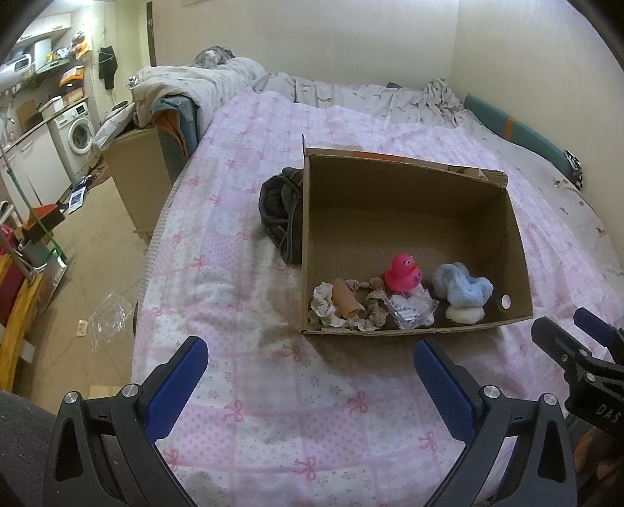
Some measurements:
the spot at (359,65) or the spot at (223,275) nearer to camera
spot at (223,275)
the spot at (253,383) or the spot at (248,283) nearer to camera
spot at (253,383)
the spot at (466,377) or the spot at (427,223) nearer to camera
spot at (466,377)
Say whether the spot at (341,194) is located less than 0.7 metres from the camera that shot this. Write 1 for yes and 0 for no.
1
